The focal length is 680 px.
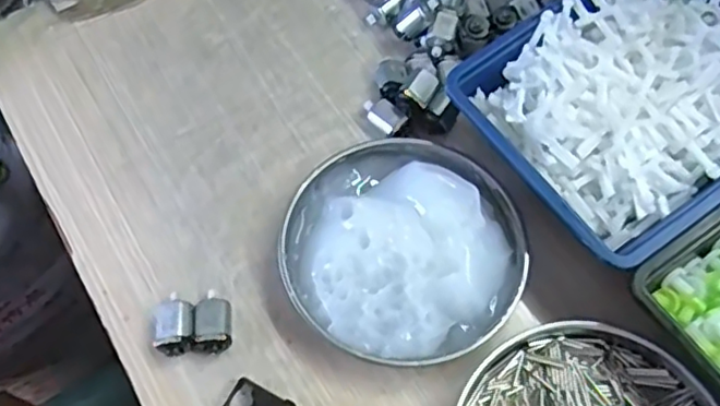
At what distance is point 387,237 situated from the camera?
0.360 metres

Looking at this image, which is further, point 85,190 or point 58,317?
point 58,317

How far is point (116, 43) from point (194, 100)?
7.7 centimetres

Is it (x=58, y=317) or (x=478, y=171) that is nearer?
(x=478, y=171)

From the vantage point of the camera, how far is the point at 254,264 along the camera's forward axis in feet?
1.272

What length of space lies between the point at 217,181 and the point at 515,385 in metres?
0.210

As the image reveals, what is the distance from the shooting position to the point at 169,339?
13.81 inches

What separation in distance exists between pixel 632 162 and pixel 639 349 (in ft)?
0.319

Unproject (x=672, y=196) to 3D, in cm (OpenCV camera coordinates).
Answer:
(16.1, -0.3, 34.8)

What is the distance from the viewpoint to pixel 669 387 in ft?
1.116

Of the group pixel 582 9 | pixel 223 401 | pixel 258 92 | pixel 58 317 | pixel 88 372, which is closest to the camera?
pixel 223 401

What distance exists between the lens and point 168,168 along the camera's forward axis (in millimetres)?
418

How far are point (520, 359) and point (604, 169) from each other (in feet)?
0.360

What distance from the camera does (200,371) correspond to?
35.8 cm

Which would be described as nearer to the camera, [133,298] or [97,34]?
[133,298]

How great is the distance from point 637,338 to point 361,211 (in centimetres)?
15.9

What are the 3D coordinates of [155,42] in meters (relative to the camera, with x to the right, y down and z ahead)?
(-0.141, -0.111, 0.466)

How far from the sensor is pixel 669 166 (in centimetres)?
34.9

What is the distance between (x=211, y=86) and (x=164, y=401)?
205mm

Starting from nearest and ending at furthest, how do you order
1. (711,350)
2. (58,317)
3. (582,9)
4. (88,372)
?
(711,350) < (582,9) < (58,317) < (88,372)

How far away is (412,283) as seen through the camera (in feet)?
1.177

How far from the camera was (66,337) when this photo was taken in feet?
2.517

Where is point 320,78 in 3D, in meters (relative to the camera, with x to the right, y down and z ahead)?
(-0.027, -0.083, 0.450)
